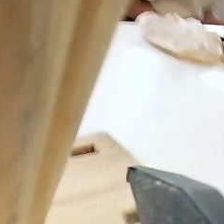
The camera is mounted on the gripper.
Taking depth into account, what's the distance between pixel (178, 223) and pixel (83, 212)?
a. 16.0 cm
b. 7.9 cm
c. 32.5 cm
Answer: a
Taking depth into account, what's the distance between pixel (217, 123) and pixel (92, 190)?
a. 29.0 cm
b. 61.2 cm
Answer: a
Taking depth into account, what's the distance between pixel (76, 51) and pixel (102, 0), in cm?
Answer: 1.2 cm
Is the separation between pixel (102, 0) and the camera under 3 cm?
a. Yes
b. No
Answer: b
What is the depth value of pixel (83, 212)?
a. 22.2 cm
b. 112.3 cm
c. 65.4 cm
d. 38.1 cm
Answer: a
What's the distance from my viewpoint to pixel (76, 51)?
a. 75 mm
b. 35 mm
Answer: a
